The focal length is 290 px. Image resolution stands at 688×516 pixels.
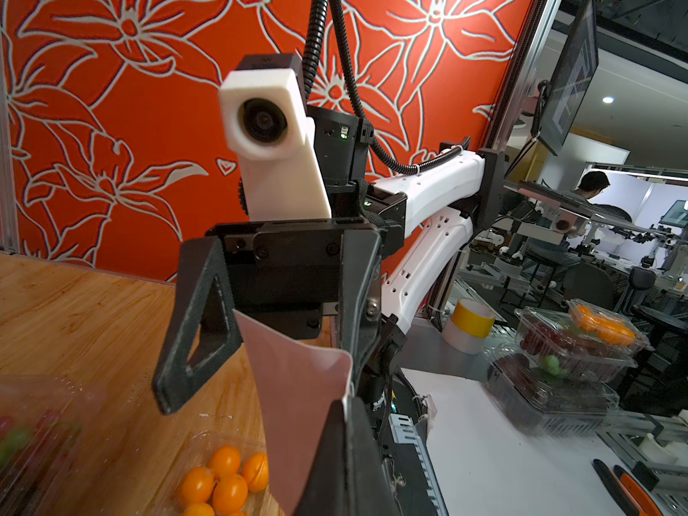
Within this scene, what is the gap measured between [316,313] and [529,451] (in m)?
0.51

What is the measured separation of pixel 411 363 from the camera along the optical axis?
1.987 ft

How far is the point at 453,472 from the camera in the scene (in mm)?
408

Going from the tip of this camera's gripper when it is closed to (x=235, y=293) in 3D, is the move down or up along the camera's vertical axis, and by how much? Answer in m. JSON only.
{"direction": "up", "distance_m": 0.028}

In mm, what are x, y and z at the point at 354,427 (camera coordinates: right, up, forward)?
(3, -43, 79)

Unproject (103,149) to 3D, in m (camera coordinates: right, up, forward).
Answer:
(-0.515, 0.219, 0.608)

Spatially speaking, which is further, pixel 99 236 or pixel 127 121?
pixel 99 236

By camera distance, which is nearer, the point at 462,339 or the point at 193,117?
the point at 193,117

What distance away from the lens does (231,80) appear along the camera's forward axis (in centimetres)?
13.8

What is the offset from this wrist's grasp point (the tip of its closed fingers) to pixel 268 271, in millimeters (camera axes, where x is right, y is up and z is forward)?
(-43, 41, 71)

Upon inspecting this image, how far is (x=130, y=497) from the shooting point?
291 mm

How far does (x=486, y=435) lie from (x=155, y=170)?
812 millimetres

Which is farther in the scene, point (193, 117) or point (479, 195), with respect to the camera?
point (193, 117)

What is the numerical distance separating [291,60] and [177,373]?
149 mm

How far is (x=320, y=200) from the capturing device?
17.5cm

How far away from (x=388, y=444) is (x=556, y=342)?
34.5 cm

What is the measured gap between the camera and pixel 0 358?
382 mm

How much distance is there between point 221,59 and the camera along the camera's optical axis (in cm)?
57.7

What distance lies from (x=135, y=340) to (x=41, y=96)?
1.684ft

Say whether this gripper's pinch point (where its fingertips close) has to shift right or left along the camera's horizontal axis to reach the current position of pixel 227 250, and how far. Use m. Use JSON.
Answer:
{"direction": "left", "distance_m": 0.066}

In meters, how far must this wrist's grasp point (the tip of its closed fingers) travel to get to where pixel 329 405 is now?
0.005

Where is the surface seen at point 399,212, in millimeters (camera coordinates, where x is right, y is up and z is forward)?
(58, 45, 303)

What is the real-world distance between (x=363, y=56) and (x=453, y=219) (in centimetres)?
39.4

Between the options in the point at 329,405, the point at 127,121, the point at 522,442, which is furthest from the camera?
the point at 127,121

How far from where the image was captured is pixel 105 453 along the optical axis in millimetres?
318

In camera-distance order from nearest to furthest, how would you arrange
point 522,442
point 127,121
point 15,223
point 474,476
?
point 474,476 → point 522,442 → point 127,121 → point 15,223

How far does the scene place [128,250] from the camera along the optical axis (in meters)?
0.69
